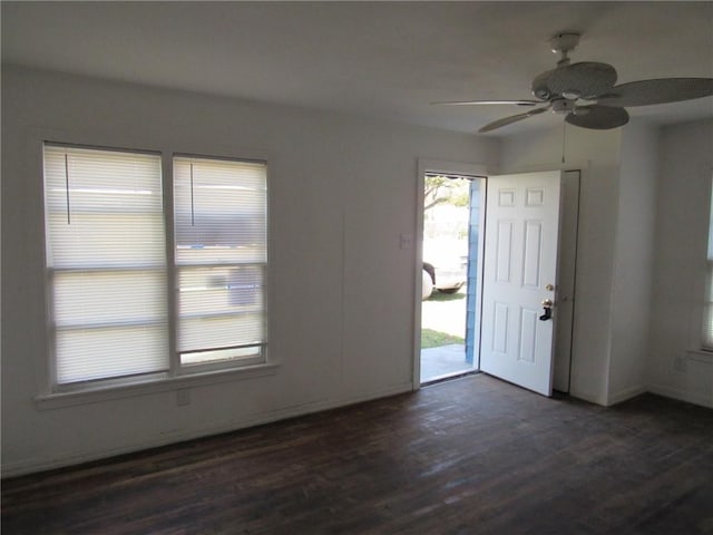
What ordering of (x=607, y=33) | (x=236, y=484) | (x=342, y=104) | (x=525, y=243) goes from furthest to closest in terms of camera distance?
(x=525, y=243) → (x=342, y=104) → (x=236, y=484) → (x=607, y=33)

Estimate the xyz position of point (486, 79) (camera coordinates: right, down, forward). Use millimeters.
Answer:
(779, -1127, 2652)

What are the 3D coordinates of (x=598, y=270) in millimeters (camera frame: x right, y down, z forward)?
(2101, 24, 3832)

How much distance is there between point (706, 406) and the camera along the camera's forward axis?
382cm

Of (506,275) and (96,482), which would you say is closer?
(96,482)

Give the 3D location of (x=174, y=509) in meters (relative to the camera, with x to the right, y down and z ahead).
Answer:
(-0.98, 1.30, 2.38)

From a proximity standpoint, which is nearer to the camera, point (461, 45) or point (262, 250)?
point (461, 45)

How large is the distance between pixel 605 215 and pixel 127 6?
3.68m

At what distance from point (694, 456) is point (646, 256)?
1738 millimetres

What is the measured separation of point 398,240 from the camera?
156 inches

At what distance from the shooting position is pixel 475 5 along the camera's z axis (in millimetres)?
1751

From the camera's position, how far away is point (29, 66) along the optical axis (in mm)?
2523

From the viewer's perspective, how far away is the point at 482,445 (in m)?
3.12

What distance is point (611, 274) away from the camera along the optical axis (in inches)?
148

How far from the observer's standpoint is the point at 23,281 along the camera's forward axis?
8.58 feet

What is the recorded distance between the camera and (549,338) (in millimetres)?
3914

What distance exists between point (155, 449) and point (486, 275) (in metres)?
3.32

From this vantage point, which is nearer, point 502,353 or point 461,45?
point 461,45

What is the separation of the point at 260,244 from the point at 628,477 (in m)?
2.89

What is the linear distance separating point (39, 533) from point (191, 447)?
3.17ft

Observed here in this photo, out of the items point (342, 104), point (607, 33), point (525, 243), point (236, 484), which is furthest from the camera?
point (525, 243)

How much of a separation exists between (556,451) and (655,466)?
0.59m

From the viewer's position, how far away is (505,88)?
9.25 ft
